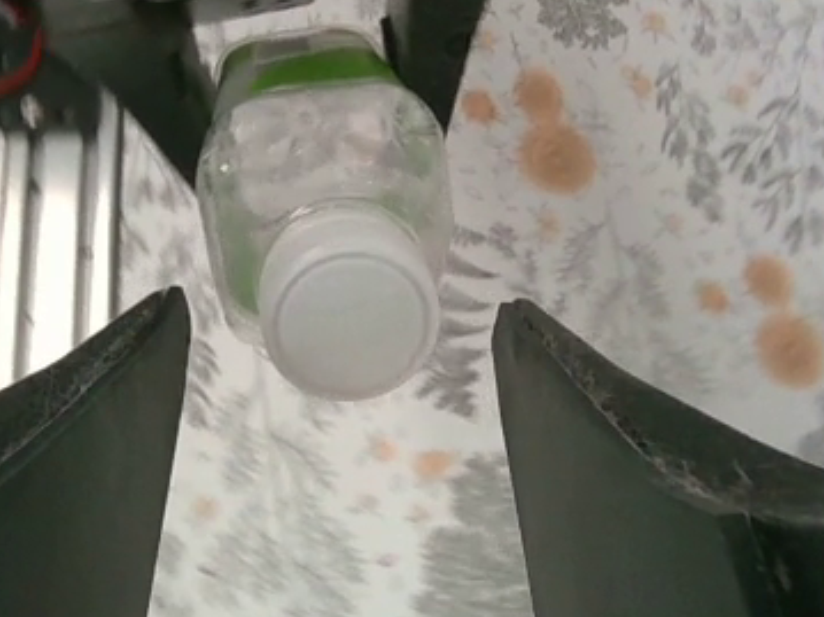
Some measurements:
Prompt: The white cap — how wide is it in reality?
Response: 31 mm

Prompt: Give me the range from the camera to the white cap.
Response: 158 mm

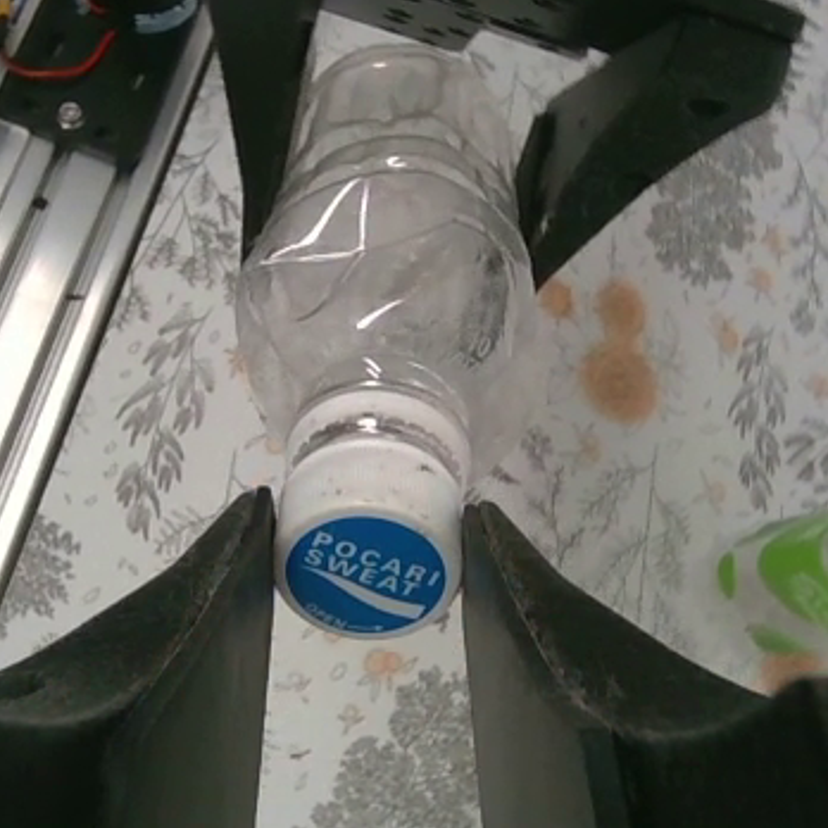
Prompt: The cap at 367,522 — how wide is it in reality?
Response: 27 mm

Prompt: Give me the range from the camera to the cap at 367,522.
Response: 135 mm

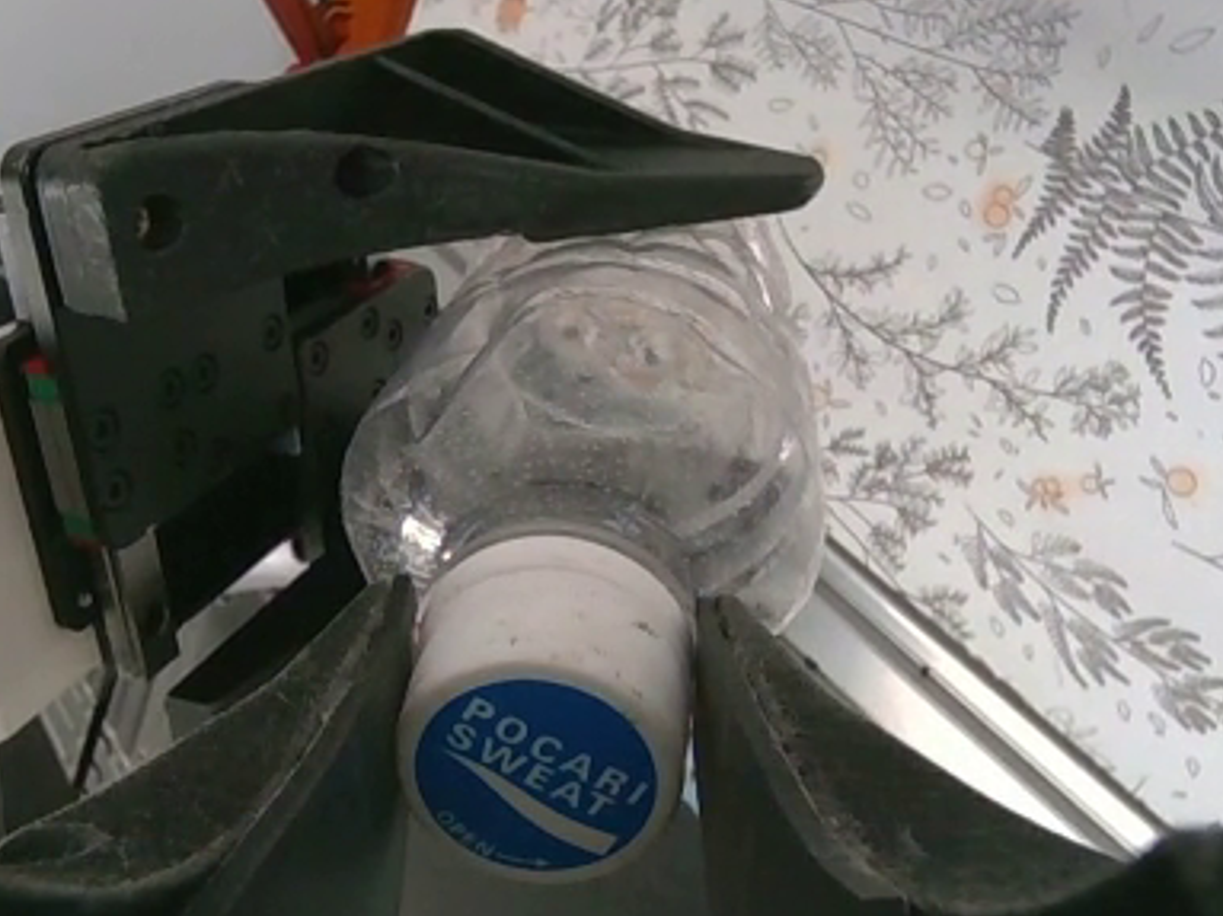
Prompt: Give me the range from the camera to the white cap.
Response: 120 mm

